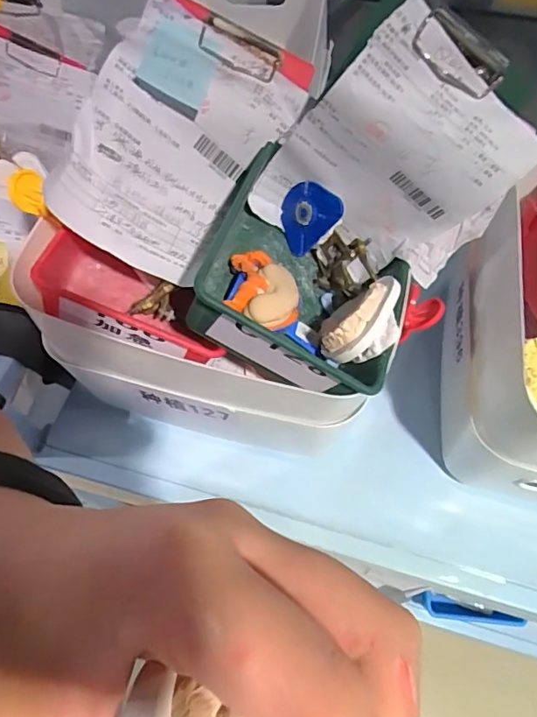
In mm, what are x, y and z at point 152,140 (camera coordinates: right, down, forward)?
(-92, -172, 398)

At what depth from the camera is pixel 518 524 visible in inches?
19.11

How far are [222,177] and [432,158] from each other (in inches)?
6.77

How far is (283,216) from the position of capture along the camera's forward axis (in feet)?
1.52

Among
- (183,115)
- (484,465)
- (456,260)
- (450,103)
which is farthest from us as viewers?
(456,260)

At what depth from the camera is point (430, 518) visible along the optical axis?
493mm

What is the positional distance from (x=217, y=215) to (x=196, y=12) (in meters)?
0.15

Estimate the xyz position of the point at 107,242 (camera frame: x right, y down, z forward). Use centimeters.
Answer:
(-12.5, -9.0, 38.9)

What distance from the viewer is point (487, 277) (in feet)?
1.48

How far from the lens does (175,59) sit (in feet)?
1.27

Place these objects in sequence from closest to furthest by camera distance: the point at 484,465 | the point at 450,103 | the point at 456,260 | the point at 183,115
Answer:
the point at 450,103
the point at 183,115
the point at 484,465
the point at 456,260

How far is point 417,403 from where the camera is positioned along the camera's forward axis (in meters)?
0.60

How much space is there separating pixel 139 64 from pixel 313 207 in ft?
0.56

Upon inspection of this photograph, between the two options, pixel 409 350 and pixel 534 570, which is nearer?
pixel 534 570

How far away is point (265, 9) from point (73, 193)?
0.43 metres

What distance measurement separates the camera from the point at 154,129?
1.296 feet

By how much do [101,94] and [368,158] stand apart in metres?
0.21

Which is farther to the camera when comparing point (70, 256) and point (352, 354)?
point (70, 256)

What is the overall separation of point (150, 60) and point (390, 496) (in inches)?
17.13

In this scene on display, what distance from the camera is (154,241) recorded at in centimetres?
40.7

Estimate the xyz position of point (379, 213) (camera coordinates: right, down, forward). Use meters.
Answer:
(0.095, -0.125, 0.436)

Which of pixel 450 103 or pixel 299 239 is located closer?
pixel 450 103

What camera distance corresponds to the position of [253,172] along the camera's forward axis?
436mm
